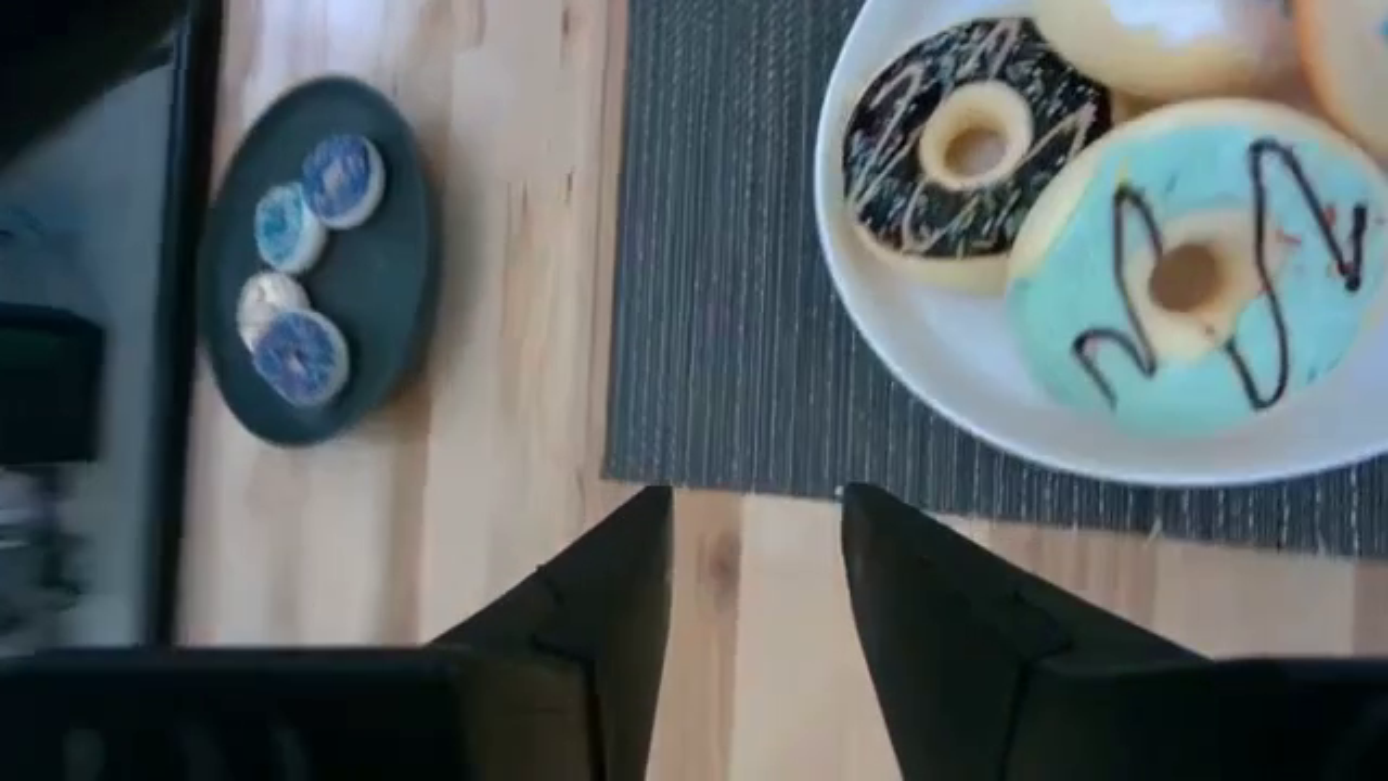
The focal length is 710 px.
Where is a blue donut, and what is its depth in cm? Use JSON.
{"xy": [1159, 367], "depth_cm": 16.9}
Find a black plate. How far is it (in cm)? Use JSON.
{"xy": [369, 283], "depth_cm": 36.9}
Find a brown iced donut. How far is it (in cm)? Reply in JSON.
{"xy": [977, 118], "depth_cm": 19.9}
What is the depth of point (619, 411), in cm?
29.5
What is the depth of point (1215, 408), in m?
0.169
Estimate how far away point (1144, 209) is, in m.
0.157
